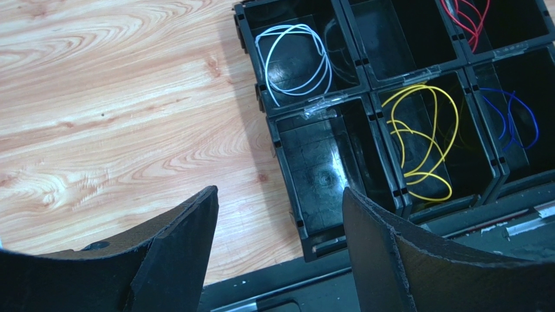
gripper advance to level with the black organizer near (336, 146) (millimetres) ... 182
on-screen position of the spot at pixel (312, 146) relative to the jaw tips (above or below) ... above
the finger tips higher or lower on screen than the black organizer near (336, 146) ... lower
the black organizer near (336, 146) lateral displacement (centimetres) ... right: 7.5
